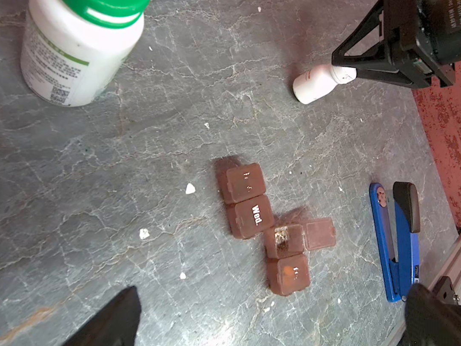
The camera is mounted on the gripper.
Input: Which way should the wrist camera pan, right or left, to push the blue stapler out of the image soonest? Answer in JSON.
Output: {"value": "left"}
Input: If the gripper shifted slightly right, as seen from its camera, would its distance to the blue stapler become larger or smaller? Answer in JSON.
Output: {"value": "smaller"}
